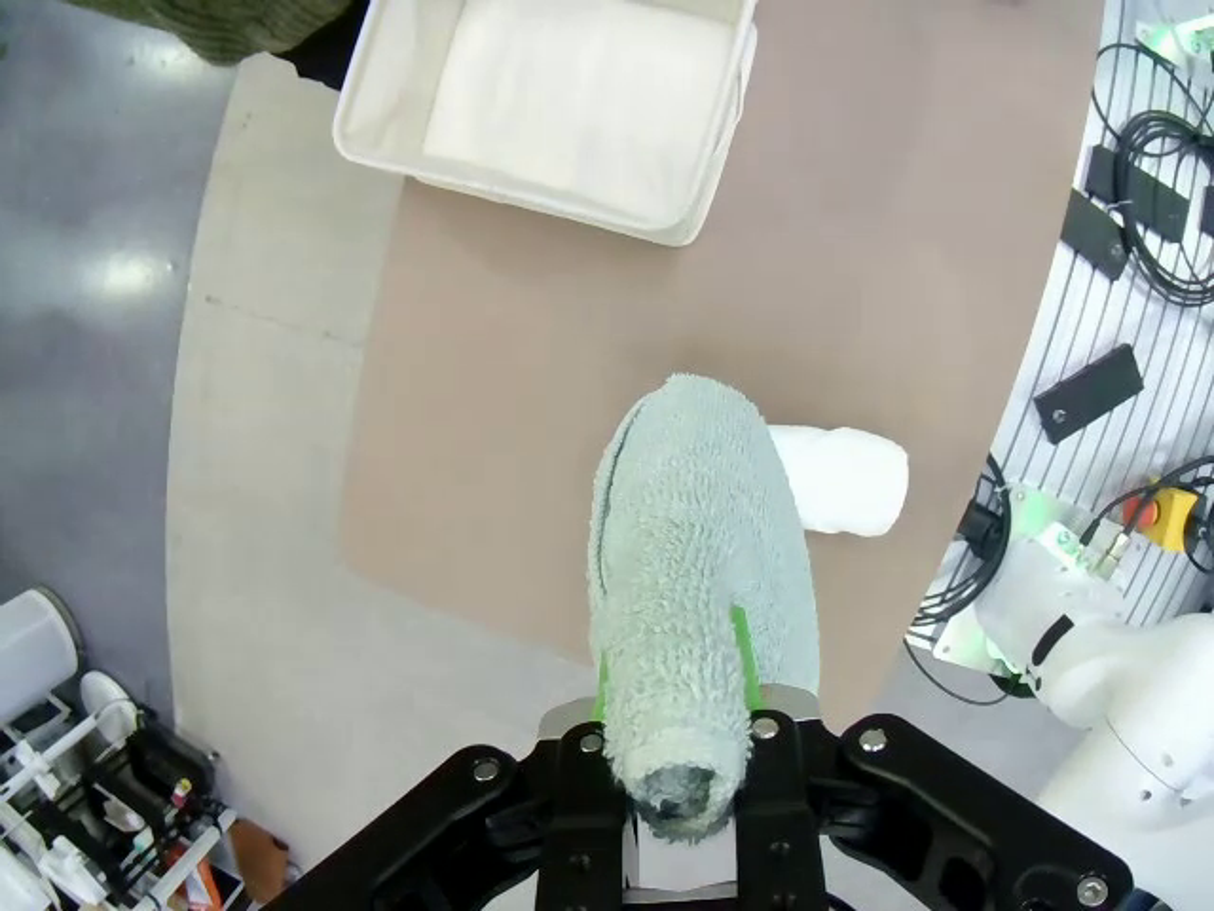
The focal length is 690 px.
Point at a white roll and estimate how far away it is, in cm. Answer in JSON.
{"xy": [848, 475], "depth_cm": 53.0}
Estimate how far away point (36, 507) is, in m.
2.034
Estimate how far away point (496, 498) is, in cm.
66.5
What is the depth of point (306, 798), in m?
2.083
